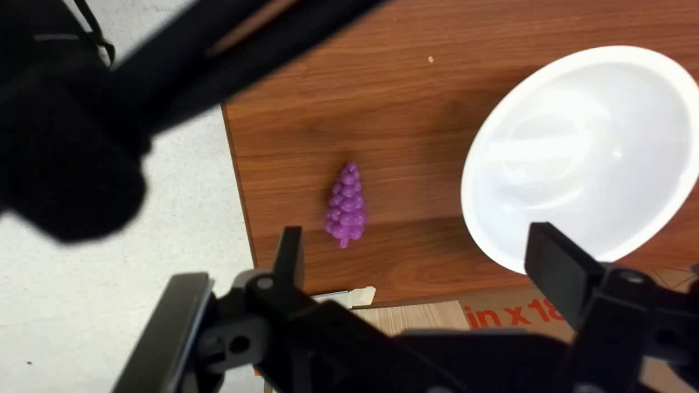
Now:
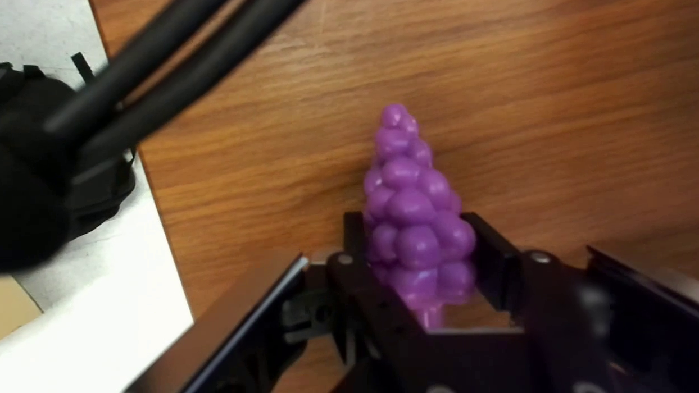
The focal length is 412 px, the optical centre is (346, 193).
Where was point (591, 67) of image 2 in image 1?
[433, 158]
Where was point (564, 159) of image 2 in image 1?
[417, 190]
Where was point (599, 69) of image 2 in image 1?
[436, 159]
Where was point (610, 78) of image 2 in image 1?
[440, 163]
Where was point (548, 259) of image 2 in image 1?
on the gripper
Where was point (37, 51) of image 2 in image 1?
out of view
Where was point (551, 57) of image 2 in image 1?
[418, 152]
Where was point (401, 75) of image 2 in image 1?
[358, 151]
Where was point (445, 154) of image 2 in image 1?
[371, 183]
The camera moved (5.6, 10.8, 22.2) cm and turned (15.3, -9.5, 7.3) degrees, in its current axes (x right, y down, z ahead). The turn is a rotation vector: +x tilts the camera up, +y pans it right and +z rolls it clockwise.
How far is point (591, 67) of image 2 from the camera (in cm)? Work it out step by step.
Match in image 1: (433, 158)
Lens distortion: small
With the camera's turn undone = (433, 158) rotated by (-15.3, 9.5, -7.3) degrees = (511, 254)
Disparity in y = 254 − 67 = 187 px
Pixels from centre = 254 − 193 = 61 px
Depth = (focal length × move down − pixels from centre × move ahead) ÷ disparity = (412 × 10.8 − 61 × 22.2) ÷ 187 = (4449.6 − 1354.2) ÷ 187 = 3095.4 ÷ 187 = 16.6 cm
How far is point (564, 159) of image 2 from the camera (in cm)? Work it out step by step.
Match in image 1: (417, 190)
Lens distortion: small
With the camera's turn undone = (417, 190) rotated by (-15.3, 9.5, -7.3) degrees = (500, 290)
Disparity in y = 290 − 159 = 131 px
Pixels from centre = 290 − 193 = 97 px
Depth = (focal length × move down − pixels from centre × move ahead) ÷ disparity = (412 × 10.8 − 97 × 22.2) ÷ 131 = (4449.6 − 2153.4) ÷ 131 = 2296.2 ÷ 131 = 17.5 cm
